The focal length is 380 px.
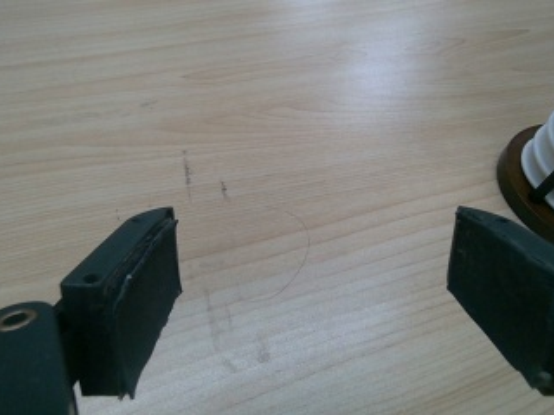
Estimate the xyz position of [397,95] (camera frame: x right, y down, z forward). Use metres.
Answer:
(0.091, -0.085, 0.284)

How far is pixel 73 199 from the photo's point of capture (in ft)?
0.706

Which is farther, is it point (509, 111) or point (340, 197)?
point (509, 111)

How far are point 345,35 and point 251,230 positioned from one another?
0.714ft

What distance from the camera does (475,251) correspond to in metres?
0.091

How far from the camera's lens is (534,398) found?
16.6 centimetres

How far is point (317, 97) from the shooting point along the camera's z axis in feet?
0.912

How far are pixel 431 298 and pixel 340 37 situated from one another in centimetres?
23.9

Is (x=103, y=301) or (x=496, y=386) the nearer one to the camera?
(x=103, y=301)

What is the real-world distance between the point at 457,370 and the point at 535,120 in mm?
204

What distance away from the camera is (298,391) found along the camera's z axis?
163 mm

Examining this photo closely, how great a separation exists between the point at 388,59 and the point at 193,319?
25.7 centimetres

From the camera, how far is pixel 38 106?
259 mm

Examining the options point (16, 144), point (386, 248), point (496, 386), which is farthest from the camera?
point (16, 144)

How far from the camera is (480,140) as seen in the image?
0.260 meters

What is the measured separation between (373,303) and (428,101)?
0.172 m

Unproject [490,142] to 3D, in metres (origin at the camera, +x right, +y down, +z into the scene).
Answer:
(0.148, -0.045, 0.259)

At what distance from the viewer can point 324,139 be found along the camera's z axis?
0.832ft

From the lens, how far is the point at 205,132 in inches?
9.92

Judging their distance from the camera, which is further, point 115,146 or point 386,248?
point 115,146

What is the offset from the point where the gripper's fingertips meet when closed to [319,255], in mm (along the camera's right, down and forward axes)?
(13, 19, 90)

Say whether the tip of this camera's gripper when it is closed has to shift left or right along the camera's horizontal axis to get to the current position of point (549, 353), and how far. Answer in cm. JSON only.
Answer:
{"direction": "right", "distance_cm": 4.1}

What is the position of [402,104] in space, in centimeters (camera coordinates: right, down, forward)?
(9.3, -7.6, 27.8)

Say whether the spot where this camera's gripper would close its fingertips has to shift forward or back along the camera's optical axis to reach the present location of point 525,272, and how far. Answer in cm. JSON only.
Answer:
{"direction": "back", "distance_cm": 3.8}

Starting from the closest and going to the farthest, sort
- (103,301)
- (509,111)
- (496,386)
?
(103,301) < (496,386) < (509,111)

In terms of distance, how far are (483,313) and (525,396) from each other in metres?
0.115

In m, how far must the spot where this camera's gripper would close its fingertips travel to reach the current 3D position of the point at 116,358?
0.063
